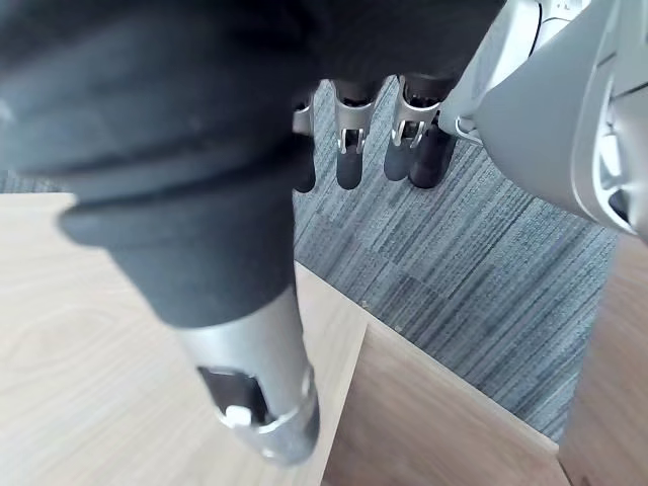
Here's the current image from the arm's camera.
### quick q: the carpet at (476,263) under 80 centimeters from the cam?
Yes.

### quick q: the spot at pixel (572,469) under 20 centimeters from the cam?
No.

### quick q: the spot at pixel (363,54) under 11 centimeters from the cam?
Yes.

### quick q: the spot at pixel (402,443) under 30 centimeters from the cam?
No.

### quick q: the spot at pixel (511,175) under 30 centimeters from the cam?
Yes.

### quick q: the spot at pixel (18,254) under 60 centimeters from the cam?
Yes.

